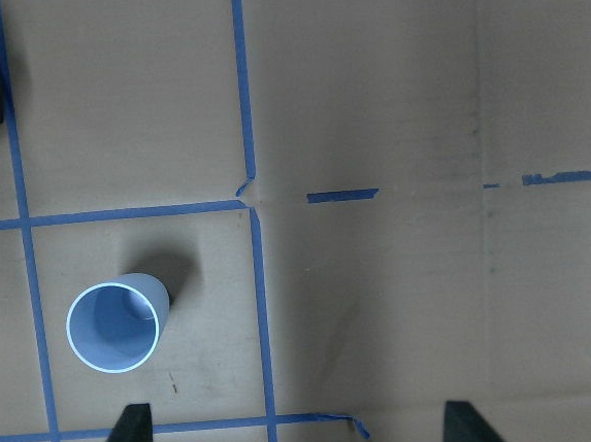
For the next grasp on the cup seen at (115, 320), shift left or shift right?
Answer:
Left
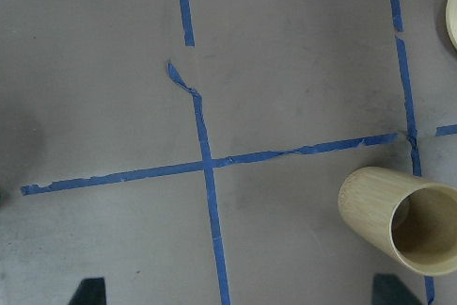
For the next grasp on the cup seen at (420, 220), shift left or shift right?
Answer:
Right
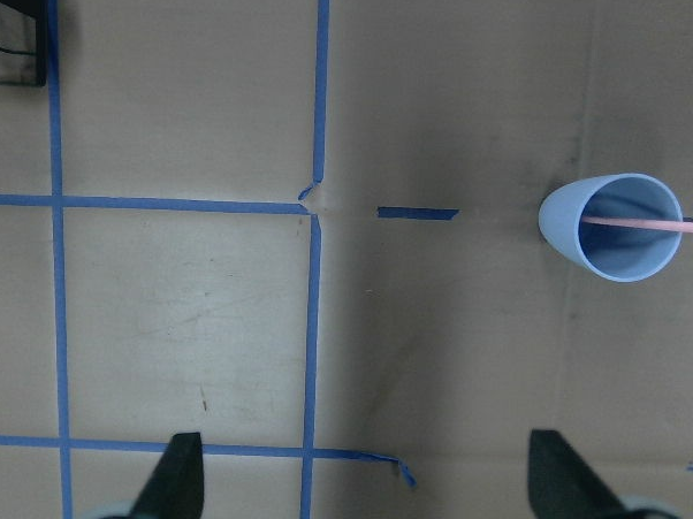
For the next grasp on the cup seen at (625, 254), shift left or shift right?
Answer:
Right
